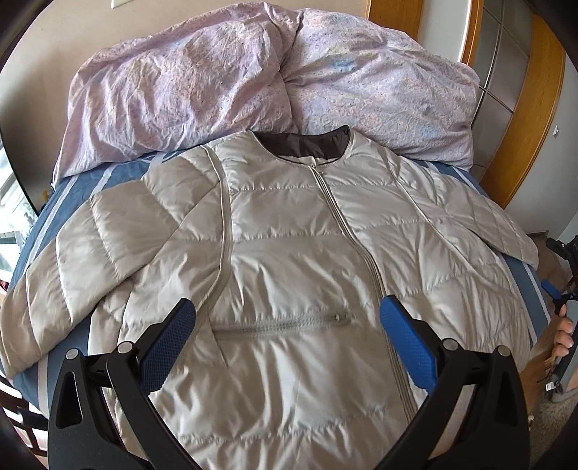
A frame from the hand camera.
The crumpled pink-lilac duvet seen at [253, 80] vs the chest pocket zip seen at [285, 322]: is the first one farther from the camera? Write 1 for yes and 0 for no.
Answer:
1
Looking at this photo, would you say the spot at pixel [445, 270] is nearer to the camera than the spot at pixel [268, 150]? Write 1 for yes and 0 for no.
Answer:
1
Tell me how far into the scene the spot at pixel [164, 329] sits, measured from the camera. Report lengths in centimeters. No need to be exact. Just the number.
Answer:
8
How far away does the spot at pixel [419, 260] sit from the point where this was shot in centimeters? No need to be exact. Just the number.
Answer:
24
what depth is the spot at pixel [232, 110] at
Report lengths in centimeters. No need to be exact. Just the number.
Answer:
36
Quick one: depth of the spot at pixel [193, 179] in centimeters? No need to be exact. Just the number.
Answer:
31
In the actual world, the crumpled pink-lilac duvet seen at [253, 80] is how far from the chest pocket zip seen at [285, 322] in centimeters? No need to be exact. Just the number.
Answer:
42
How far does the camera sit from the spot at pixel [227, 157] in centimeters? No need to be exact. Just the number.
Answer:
35
